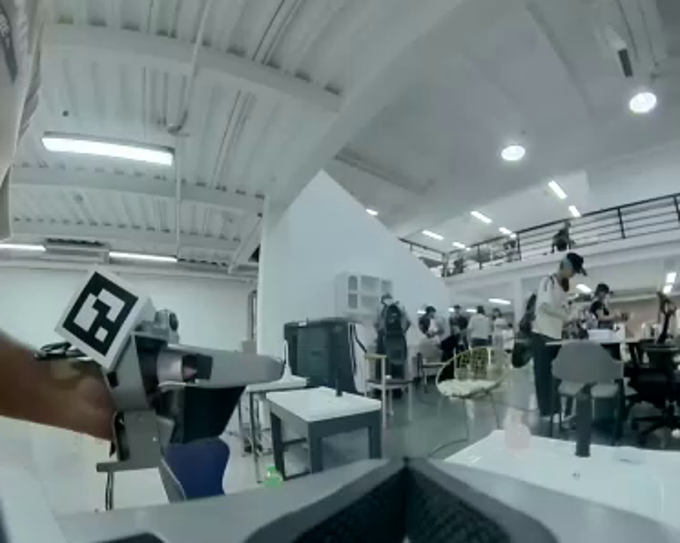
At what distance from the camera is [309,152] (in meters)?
2.332

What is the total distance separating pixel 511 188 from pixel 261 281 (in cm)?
671.8

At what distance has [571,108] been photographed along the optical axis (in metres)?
4.022

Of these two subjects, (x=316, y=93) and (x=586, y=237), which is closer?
(x=316, y=93)

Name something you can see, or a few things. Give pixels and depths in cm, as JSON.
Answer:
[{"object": "small pale translucent bottle", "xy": [518, 432], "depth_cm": 58.5}]

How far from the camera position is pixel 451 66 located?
410.6 centimetres

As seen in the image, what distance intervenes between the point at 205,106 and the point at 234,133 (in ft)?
1.288

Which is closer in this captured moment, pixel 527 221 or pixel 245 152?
pixel 245 152

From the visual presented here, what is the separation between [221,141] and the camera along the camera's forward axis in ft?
8.308

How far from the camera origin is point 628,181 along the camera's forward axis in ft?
12.953

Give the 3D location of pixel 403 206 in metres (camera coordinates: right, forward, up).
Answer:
(1.960, 8.663, 2.105)

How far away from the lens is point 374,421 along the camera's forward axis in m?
1.288

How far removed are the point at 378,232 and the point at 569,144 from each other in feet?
16.730

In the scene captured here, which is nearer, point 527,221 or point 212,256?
point 212,256

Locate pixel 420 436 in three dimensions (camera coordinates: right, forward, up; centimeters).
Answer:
(62.5, 197.0, -137.9)

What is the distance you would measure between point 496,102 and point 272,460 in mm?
6629

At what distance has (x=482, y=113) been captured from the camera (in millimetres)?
4905

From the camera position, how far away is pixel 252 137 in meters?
2.502
